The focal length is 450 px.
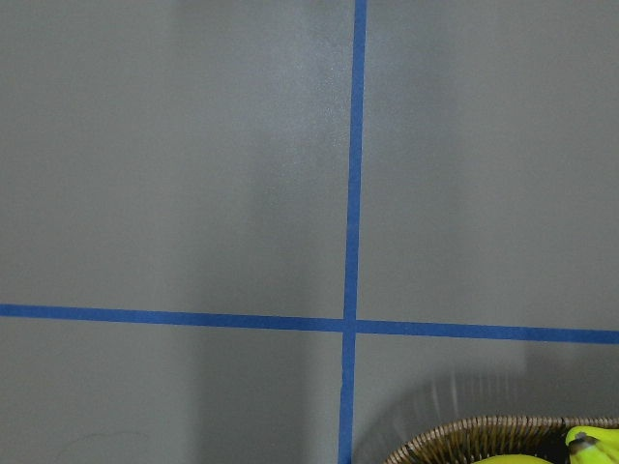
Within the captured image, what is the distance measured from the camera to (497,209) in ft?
1.174

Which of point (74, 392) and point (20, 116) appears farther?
point (20, 116)

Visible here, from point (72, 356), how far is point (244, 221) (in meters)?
0.178

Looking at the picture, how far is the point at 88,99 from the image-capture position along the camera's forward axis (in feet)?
1.293

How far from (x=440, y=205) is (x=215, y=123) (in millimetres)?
202

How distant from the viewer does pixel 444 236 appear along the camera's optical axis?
1.173 ft

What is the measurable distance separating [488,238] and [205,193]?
9.21 inches

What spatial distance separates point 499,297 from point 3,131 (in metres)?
0.446

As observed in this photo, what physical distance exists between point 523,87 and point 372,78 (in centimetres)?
12.5

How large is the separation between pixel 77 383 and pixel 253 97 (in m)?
0.278

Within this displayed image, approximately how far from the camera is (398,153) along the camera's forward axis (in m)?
0.369

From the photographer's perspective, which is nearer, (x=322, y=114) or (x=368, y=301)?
(x=368, y=301)

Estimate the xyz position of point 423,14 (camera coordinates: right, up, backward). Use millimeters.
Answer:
(98, 186, -384)

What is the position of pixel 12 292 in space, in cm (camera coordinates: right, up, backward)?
(-25.1, -5.2, -37.4)

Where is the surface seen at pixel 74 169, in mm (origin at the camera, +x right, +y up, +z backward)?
(-203, 53, -386)

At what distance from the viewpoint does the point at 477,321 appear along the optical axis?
0.347 meters

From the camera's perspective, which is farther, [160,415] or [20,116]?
[20,116]

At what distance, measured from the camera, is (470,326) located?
0.347m

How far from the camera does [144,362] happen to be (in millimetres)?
359

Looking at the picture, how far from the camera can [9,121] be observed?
1.300 feet

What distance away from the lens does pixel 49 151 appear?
390 mm
